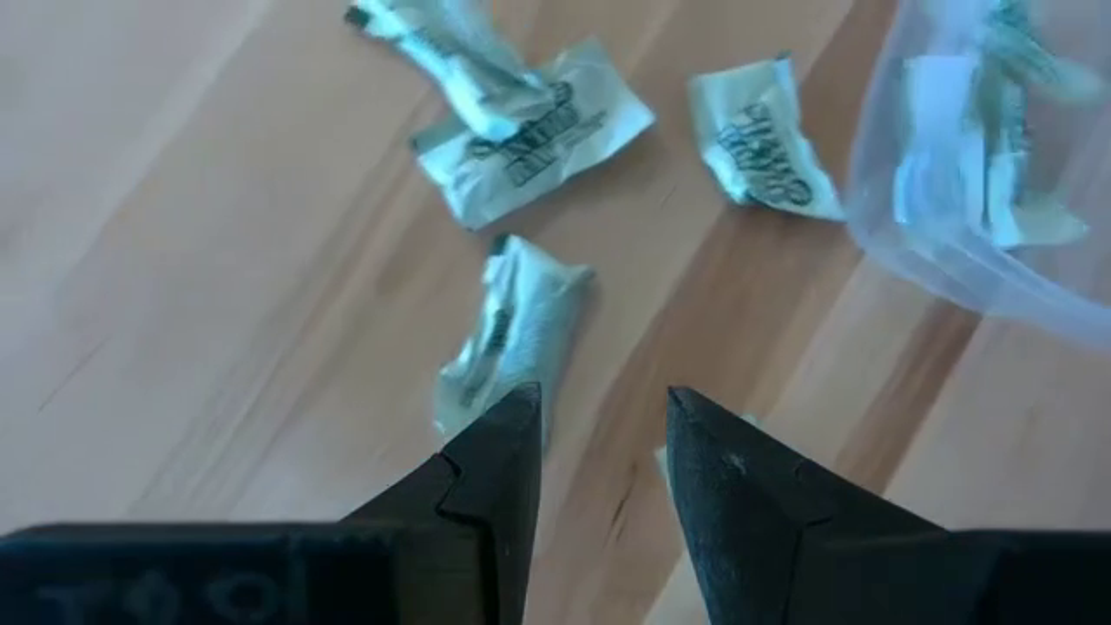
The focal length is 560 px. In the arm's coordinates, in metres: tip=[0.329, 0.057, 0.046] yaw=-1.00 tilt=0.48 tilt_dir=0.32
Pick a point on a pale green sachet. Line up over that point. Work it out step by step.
Pale green sachet: at (492, 174)
Where the gripper would land: (575, 405)
Offset right in the picture: about -0.024 m
Offset up in the picture: about 0.061 m
Picture right, in the arm's axes = (cos(yaw), sin(yaw)) = (cos(-1.00), sin(-1.00)) = (0.540, -0.841)
Picture up, in the arm's axes = (-sin(yaw), cos(yaw)) = (0.841, 0.540)
Move = offset right * picture right + offset up * picture up = -0.024 * (0.540, -0.841) + 0.061 * (0.841, 0.540) = (0.038, 0.053) m
Target = tip + move = (0.329, 0.057) + (0.038, 0.053) = (0.367, 0.110) m
Length of the move = sqrt(0.038^2 + 0.053^2) = 0.065 m
Already lined up (within 0.02 m)? 0.065 >= 0.02, so no
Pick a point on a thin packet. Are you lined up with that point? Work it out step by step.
Thin packet: at (514, 349)
Where the gripper would land: (575, 405)
Offset right in the picture: about -0.016 m
Offset up in the picture: about 0.015 m
Picture right, in the arm's axes = (cos(yaw), sin(yaw)) = (cos(-1.00), sin(-1.00)) = (0.540, -0.841)
Picture up, in the arm's axes = (-sin(yaw), cos(yaw)) = (0.841, 0.540)
Move = offset right * picture right + offset up * picture up = -0.016 * (0.540, -0.841) + 0.015 * (0.841, 0.540) = (0.004, 0.022) m
Target = tip + move = (0.329, 0.057) + (0.004, 0.022) = (0.333, 0.079) m
Length of the move = sqrt(0.004^2 + 0.022^2) = 0.022 m
Lined up (within 0.02 m)? 0.022 >= 0.02, so no
